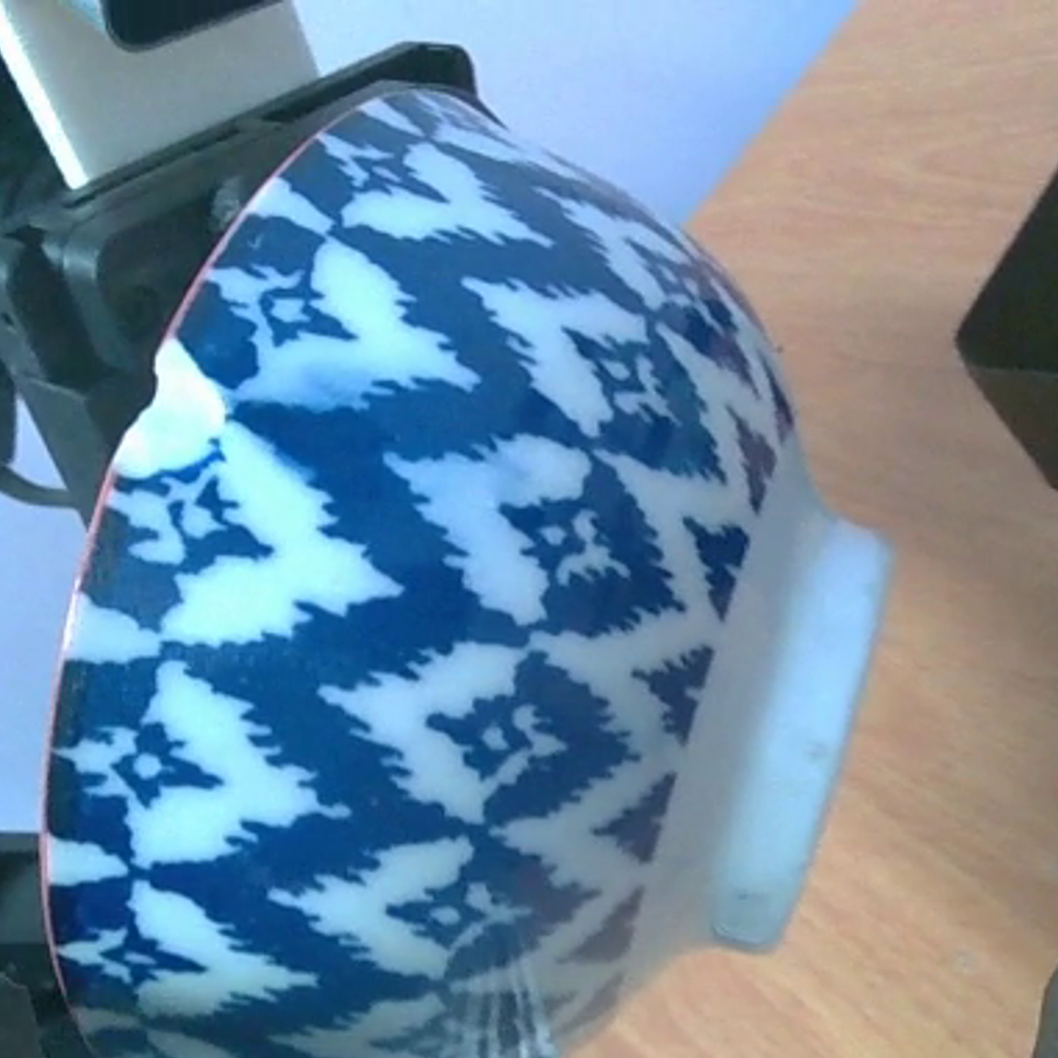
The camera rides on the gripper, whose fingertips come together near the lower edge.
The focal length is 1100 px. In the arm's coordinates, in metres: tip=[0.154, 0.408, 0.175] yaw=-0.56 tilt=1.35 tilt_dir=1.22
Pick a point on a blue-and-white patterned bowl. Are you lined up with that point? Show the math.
Blue-and-white patterned bowl: at (473, 617)
Where the gripper would land, going straight down: (537, 1045)
Offset right in the image ~ 0.021 m, ignoring height (the point only appears left of the landing spot because of the viewpoint)
Offset up in the image ~ 0.015 m
Image right, in the arm's axes = (cos(yaw), sin(yaw)) = (cos(-0.56), sin(-0.56)) = (0.847, -0.531)
Image up, in the arm's axes = (-sin(yaw), cos(yaw)) = (0.531, 0.847)
Move = offset right * image right + offset up * image up = 0.021 * (0.847, -0.531) + 0.015 * (0.531, 0.847) = (0.026, 0.002) m
Target = tip + move = (0.154, 0.408) + (0.026, 0.002) = (0.180, 0.410) m
Distance to move = sqrt(0.026**2 + 0.002**2) = 0.026 m
Lined up (within 0.02 m)? 0.026 >= 0.02, so no
